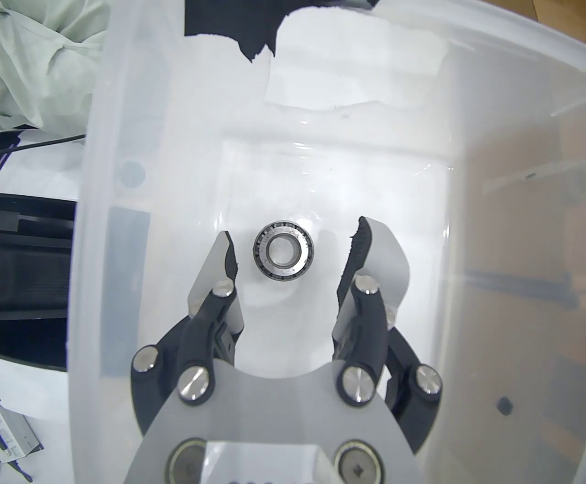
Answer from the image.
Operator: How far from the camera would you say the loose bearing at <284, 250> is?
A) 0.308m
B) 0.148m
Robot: B
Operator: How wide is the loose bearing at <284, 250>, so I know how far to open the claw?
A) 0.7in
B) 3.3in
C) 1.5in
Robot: C
